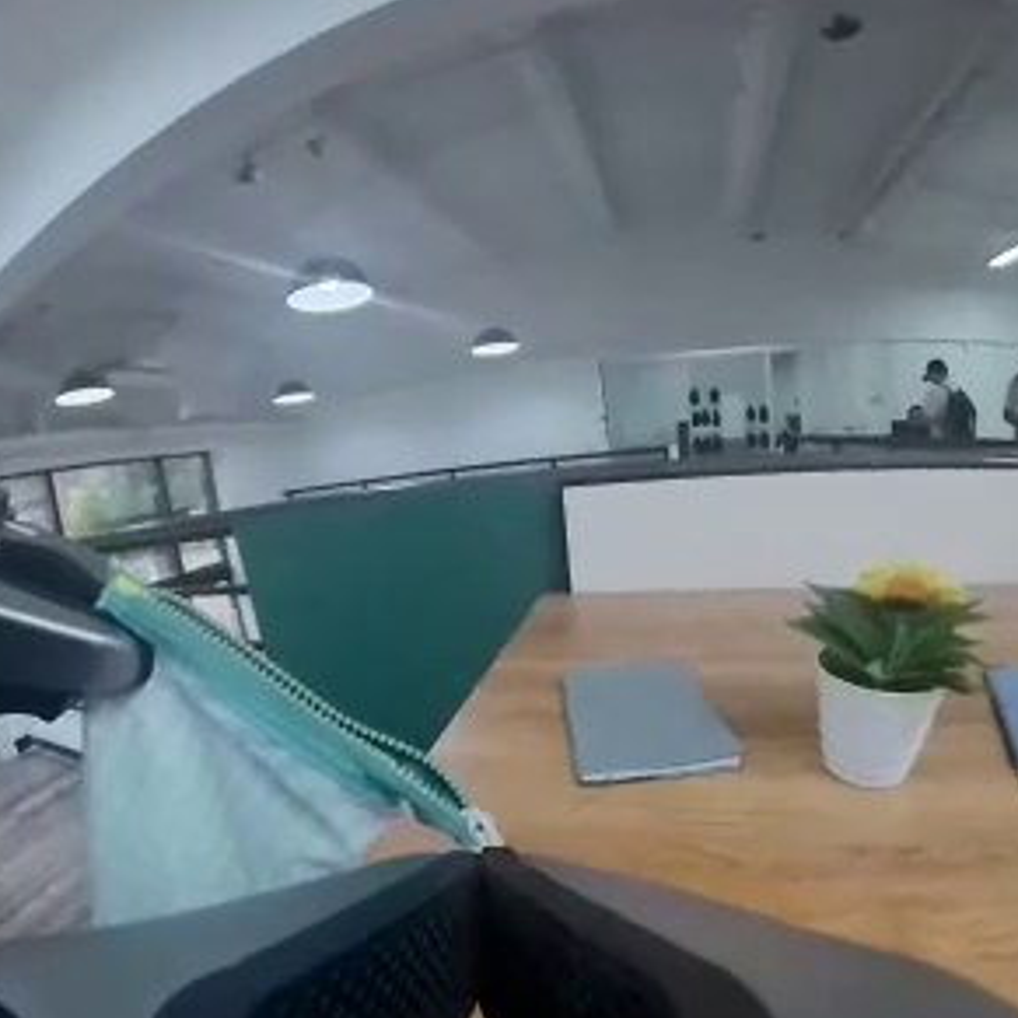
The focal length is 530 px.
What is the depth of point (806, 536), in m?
0.829
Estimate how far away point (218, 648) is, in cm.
17.8
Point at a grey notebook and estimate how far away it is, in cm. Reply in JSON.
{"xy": [638, 722], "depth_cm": 51.0}
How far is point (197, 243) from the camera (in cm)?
309.8
